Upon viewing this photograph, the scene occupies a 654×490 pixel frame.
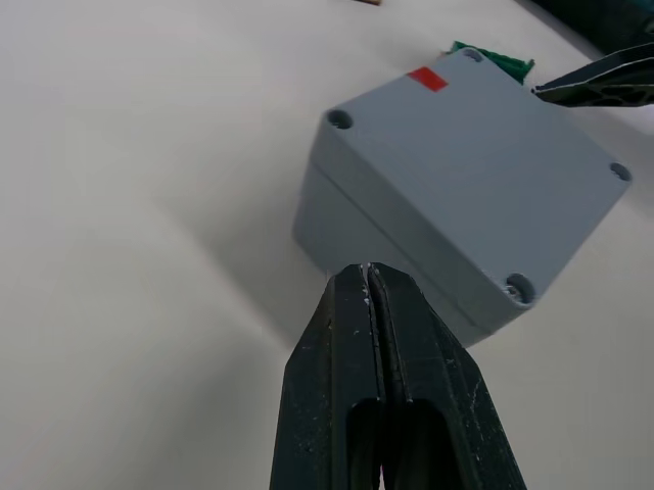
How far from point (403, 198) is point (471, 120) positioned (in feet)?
0.137

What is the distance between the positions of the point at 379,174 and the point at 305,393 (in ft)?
0.206

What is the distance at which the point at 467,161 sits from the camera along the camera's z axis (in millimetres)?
112

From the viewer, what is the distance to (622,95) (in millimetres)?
180

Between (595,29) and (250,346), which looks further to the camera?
(595,29)

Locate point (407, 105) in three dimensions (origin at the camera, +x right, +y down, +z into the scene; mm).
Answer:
(24, -42, 120)

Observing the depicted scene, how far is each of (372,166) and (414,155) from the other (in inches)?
0.53

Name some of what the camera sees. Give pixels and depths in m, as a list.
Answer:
- lid (481, 153): 0.115 m

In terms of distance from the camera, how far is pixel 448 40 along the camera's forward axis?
268mm

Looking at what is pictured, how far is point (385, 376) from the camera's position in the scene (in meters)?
0.061

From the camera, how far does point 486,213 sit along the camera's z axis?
10.5 centimetres

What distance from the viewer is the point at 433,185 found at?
106 millimetres

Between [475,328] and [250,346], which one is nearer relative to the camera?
[475,328]

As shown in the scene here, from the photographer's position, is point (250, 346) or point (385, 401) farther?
point (250, 346)

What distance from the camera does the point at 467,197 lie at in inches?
4.17

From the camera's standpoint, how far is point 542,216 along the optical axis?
11.2cm

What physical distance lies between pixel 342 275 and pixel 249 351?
0.054 metres

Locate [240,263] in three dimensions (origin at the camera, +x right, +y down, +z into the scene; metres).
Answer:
(-0.031, 0.007, 0.147)
